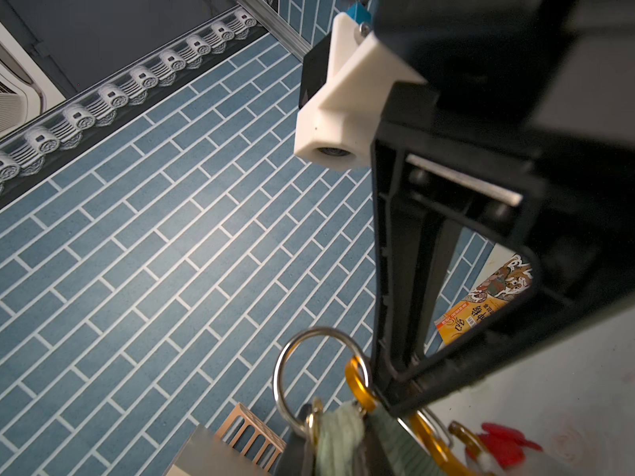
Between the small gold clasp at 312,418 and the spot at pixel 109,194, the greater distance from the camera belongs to the spot at pixel 109,194.
